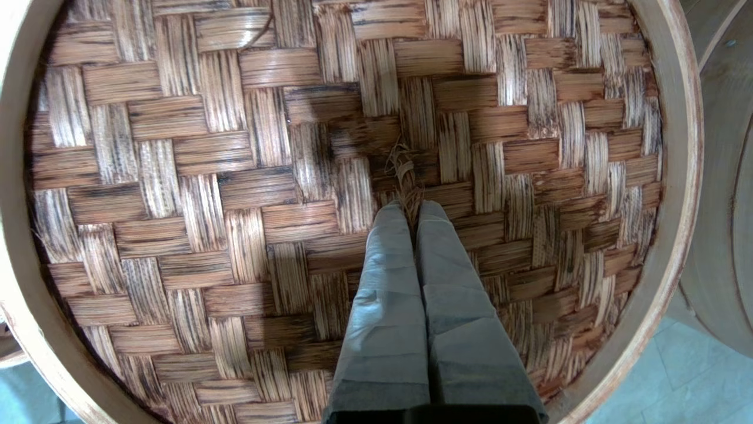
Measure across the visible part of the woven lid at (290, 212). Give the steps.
Real span ≈ 25.0 cm
Edge pixels: (33, 212), (655, 212)
Apparent span = 655 - 33 = 622 px
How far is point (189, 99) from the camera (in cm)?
12.6
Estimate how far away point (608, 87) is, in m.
0.154
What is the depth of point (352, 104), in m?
0.132
